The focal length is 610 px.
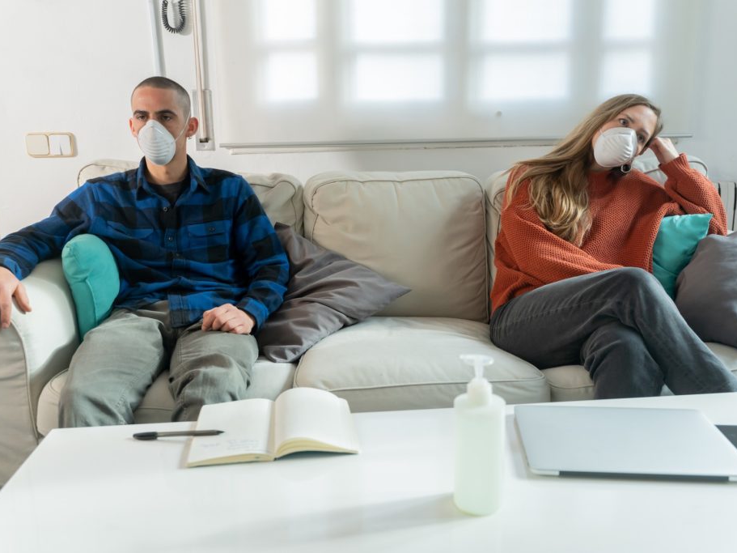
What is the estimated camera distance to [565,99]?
2.23m

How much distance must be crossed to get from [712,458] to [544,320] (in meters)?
0.68

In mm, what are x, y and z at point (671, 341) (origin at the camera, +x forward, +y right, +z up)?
(1259, 626, -134)

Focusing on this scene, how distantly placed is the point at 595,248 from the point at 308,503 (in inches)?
49.0

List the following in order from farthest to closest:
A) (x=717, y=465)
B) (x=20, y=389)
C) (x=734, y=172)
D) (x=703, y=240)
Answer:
(x=734, y=172) > (x=703, y=240) > (x=20, y=389) > (x=717, y=465)

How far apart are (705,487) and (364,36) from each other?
1848 mm

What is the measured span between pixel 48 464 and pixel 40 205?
163cm

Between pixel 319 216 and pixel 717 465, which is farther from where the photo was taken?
pixel 319 216

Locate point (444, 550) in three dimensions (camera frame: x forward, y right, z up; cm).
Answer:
(65, 8, -29)

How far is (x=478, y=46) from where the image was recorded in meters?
2.19

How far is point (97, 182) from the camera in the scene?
1707 millimetres

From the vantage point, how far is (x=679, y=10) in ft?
7.21

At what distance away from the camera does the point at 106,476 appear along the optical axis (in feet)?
2.65

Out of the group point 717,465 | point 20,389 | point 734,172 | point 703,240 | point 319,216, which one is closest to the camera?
point 717,465

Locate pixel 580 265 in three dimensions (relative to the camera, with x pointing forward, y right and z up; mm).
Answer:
(1566, 545, 29)

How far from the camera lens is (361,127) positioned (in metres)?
2.23

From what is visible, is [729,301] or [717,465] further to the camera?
[729,301]

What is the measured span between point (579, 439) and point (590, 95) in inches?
67.9

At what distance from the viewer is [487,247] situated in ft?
6.45

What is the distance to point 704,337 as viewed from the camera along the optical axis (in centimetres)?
150

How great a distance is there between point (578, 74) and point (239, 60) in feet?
4.00

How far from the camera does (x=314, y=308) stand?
1.62 meters

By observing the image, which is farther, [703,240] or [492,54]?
[492,54]
